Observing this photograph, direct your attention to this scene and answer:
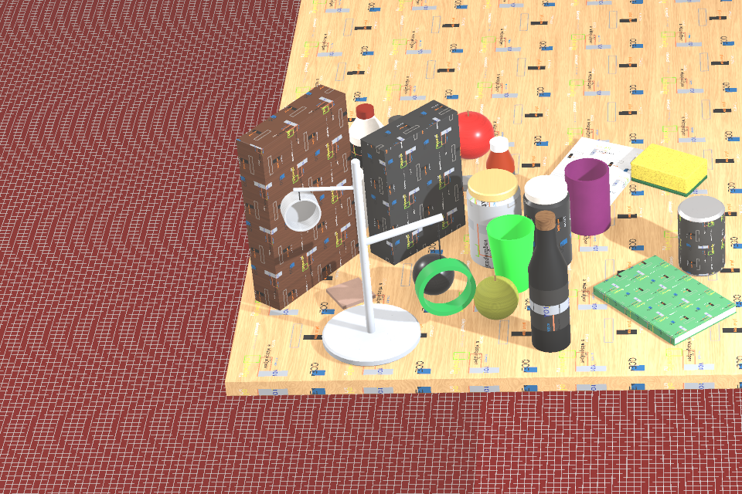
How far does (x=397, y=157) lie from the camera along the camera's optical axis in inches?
175.71

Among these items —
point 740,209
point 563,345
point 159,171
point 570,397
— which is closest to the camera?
point 563,345

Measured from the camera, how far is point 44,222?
20.661 feet

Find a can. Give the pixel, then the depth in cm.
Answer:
[701, 235], 441.8 cm

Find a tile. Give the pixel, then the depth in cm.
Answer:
(348, 293), 449.1 cm

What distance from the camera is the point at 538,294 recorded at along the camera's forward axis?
4274mm

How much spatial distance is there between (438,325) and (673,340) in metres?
0.369

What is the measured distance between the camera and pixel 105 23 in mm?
7038

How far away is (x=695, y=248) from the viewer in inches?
174.61

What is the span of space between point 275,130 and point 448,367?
0.451 m

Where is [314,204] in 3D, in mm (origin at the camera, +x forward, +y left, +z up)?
(4270, 86, 64)

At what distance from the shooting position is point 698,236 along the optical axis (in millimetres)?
4420

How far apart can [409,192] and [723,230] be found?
1.642 ft

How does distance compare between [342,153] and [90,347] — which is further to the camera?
[90,347]

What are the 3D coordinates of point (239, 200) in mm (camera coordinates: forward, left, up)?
(6313, 294, 104)

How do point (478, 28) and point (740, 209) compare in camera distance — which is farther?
point (478, 28)

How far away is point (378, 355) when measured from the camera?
433.3 cm

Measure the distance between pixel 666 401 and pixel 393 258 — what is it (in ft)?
3.940

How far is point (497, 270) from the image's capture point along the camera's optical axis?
4.452m
